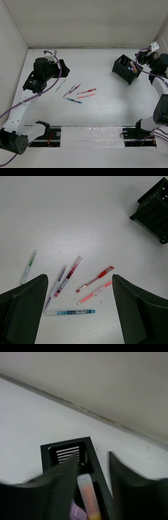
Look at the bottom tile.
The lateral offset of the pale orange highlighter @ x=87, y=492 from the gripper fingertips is 0.013 m to the left.
